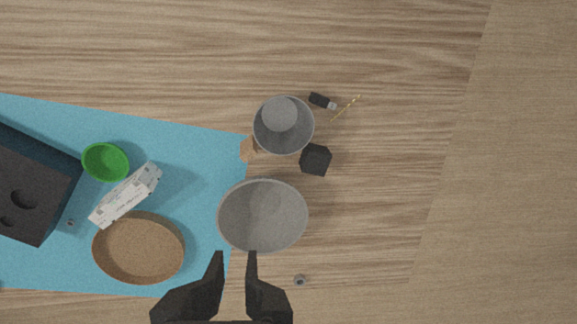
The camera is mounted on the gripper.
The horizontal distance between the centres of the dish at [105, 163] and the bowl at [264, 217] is 0.21 metres.
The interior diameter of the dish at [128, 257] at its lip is 0.13 metres.
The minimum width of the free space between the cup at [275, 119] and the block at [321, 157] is 0.02 metres.
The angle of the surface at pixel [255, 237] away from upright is 33°.
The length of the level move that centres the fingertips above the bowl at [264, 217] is 0.13 metres.
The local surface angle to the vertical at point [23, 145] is 0°.
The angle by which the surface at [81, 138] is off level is 0°.
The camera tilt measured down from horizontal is 64°.
